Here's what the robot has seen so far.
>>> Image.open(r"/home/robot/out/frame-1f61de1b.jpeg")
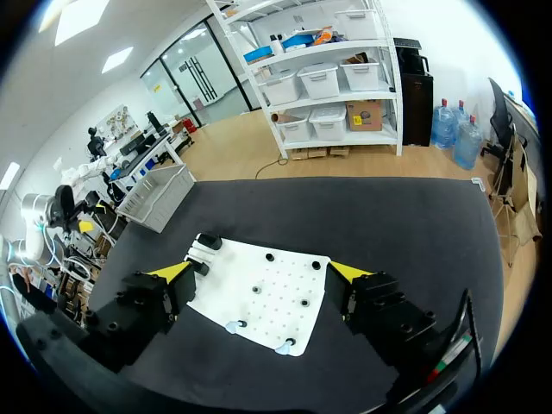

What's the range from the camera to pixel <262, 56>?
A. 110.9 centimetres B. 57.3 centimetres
A
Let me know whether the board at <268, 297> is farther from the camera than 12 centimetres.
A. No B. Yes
B
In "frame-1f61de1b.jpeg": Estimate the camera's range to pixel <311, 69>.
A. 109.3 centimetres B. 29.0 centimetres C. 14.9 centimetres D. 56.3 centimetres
A
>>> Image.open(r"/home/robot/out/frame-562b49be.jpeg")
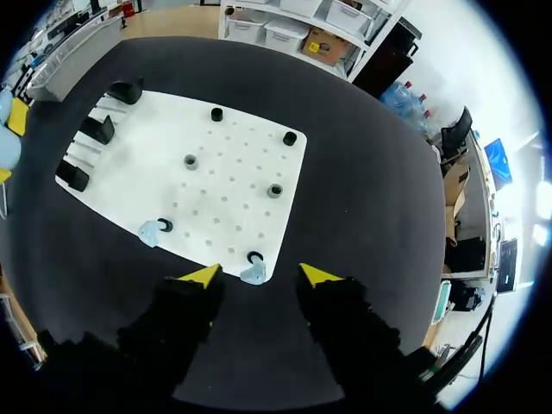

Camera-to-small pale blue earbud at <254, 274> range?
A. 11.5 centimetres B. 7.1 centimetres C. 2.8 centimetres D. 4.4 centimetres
A
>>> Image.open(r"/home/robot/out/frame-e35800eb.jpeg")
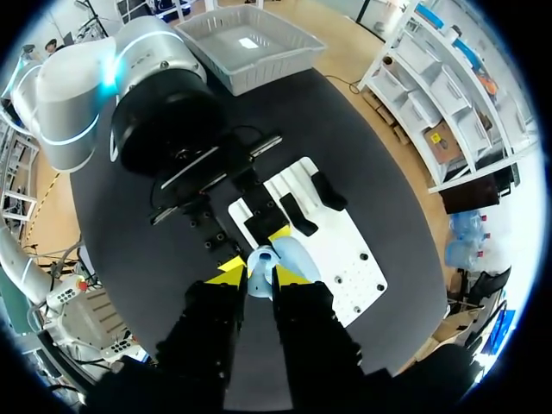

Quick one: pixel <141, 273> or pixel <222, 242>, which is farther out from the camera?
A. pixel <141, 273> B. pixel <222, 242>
A
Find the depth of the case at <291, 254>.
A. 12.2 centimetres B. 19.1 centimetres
A
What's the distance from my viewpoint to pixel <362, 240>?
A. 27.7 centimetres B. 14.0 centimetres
A
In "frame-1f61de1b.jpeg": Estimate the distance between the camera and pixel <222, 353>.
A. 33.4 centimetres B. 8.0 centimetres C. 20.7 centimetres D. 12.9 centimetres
C
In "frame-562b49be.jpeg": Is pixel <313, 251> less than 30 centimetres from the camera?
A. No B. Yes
B
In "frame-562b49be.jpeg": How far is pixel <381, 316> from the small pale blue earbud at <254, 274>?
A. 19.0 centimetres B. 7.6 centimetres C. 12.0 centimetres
A
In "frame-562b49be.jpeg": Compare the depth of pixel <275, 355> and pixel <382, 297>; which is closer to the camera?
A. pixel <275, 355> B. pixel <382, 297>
A
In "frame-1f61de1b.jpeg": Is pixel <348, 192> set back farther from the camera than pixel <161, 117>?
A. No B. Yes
A
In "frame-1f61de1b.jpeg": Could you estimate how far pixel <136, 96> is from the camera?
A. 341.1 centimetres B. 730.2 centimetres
A
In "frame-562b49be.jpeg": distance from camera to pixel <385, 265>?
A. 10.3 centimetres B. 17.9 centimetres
B
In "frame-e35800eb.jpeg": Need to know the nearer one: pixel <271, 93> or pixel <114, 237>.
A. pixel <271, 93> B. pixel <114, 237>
B
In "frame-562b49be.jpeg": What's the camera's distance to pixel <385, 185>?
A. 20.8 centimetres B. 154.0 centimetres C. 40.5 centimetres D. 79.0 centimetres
A
